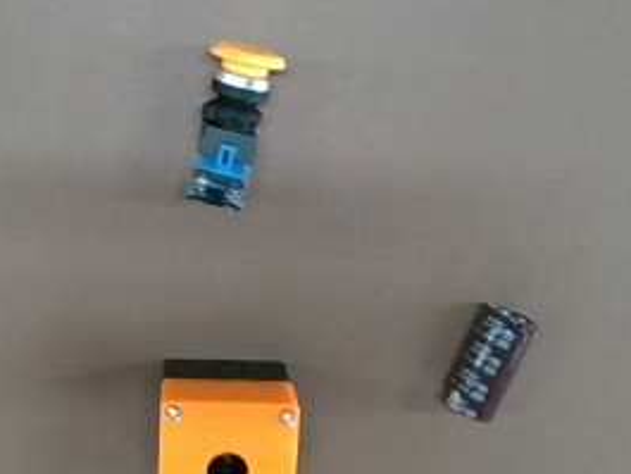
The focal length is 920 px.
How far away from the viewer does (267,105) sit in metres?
0.498

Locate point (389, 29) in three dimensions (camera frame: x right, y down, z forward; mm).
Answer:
(37, -109, 498)

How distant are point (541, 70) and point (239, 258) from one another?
7.51 inches

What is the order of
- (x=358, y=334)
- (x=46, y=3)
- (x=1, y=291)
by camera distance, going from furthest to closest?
(x=358, y=334)
(x=1, y=291)
(x=46, y=3)

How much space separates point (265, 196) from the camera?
510 mm

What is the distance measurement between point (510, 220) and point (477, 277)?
1.45 inches

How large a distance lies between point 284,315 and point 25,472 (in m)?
0.182

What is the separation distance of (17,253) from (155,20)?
0.487 feet

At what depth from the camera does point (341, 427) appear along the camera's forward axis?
54.9 centimetres

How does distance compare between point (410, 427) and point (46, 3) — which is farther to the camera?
point (410, 427)

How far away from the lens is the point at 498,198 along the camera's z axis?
52.8 cm

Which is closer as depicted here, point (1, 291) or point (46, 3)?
point (46, 3)

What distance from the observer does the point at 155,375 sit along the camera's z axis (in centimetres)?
52.6

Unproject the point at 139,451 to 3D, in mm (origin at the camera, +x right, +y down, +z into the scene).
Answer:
(-105, 127, 535)

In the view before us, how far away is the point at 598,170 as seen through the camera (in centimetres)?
53.2

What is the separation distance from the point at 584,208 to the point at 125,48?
26.8 centimetres

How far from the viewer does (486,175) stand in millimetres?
524

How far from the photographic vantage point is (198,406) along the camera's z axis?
0.469m

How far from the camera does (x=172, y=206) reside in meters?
0.504

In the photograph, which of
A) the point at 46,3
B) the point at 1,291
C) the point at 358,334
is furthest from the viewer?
the point at 358,334

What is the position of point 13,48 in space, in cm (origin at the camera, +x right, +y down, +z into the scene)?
(-15.9, -9.9, 47.2)

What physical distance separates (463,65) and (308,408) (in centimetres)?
21.1

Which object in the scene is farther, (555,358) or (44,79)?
(555,358)
